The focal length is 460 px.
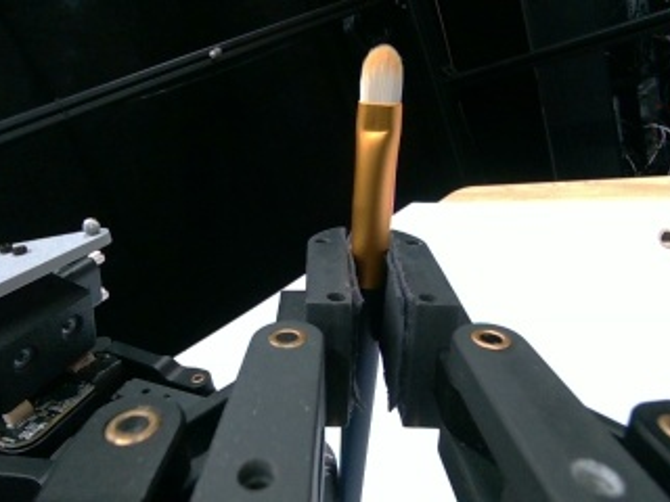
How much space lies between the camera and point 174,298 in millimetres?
1115

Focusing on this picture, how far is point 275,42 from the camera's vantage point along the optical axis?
1158 millimetres

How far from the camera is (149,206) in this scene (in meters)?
1.06

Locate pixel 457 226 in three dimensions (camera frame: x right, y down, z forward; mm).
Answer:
(139, -28, 523)

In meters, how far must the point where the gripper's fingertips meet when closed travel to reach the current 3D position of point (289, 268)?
1.19

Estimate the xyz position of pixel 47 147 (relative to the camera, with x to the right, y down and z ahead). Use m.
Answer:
(-0.605, -0.218, 0.933)

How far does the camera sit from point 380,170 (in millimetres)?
93

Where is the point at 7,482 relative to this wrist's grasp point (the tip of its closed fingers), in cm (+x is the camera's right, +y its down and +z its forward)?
(-10.6, 6.4, 2.3)

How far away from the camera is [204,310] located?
3.807 ft

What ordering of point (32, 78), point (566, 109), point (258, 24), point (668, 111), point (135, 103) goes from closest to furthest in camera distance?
point (32, 78) < point (135, 103) < point (258, 24) < point (566, 109) < point (668, 111)

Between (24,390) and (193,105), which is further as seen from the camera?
(193,105)

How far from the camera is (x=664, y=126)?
1637mm

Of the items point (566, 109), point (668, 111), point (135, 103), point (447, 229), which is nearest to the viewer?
point (447, 229)

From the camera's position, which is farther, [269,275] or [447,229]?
[269,275]

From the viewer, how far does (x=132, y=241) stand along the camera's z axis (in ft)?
3.44

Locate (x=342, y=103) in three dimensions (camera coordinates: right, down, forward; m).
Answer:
(0.021, -0.441, 1.359)

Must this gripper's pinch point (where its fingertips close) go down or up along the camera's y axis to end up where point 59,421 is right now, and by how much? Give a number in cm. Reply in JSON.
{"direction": "down", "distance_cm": 5.3}

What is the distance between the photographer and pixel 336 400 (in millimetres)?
81

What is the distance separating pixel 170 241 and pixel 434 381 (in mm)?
1102

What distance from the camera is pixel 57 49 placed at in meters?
0.94

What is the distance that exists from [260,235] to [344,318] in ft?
3.85

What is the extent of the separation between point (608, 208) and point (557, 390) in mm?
433

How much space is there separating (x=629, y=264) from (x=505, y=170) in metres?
1.30

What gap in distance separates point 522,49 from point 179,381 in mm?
1494

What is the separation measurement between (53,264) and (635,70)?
1.99 m

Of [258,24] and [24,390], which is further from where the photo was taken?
[258,24]

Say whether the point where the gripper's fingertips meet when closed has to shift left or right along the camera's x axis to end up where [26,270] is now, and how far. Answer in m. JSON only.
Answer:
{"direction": "left", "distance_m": 0.115}
